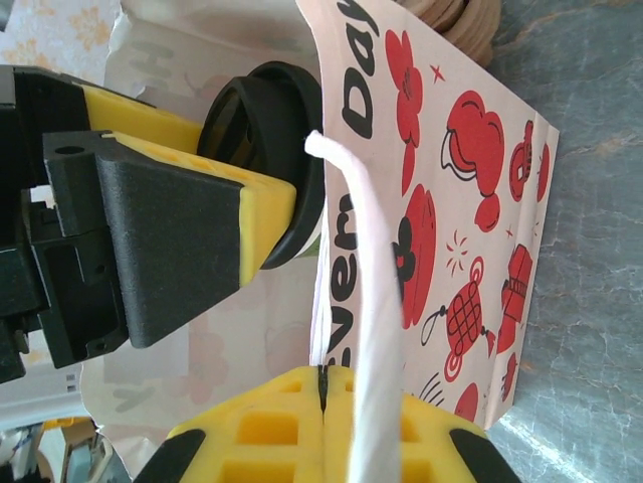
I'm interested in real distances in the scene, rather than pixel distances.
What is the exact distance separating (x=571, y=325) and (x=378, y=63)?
0.250 m

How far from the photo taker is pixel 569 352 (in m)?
0.276

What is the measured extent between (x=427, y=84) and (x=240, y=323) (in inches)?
5.96

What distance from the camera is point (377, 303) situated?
0.069m

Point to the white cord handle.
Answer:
(367, 303)

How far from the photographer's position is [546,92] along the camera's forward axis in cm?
29.6

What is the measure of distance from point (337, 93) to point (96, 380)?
169 millimetres

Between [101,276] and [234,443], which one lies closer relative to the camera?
[234,443]

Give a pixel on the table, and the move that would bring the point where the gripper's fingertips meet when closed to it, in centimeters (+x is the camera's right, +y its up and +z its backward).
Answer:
[588, 253], offset (18.3, 2.5, -17.8)

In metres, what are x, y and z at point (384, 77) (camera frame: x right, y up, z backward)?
(0.018, 0.050, -0.123)

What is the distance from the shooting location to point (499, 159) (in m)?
0.204

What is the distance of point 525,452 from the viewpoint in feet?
0.953

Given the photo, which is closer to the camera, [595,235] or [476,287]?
[476,287]

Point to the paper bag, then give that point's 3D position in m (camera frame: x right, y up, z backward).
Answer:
(442,231), at (0.050, 0.003, -0.168)

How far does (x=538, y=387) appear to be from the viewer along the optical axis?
0.944 ft

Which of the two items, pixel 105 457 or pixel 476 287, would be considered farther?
pixel 105 457

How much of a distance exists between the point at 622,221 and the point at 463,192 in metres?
0.158

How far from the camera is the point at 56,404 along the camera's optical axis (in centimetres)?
36.2

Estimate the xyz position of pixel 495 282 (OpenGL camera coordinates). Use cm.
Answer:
(9.7, -2.5, -22.4)

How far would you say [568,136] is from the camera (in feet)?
0.932
